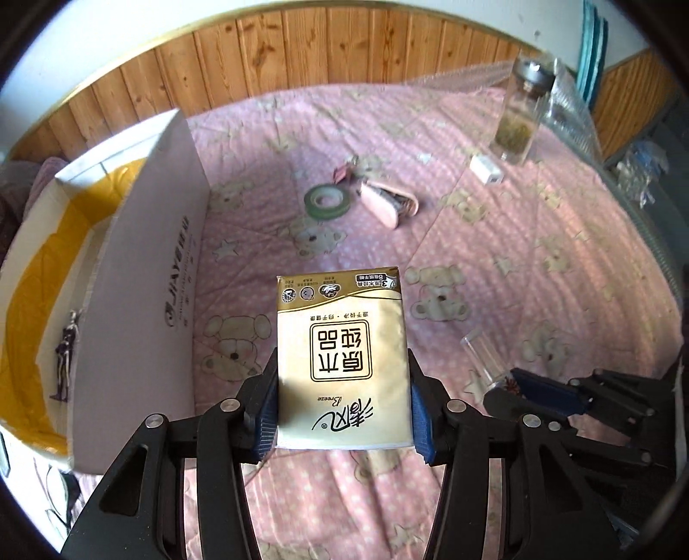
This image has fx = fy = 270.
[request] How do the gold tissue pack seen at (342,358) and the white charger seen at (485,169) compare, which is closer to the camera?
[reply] The gold tissue pack
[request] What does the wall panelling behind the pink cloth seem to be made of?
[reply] It seems to be made of wood.
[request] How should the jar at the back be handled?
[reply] Grip it gently around its body and keep it upright, as it could break or spill.
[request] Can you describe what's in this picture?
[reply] A black gripper holds a packet over a pink bear-print cloth scattered with small items, with a big open box on the left and a lidded jar at the back.
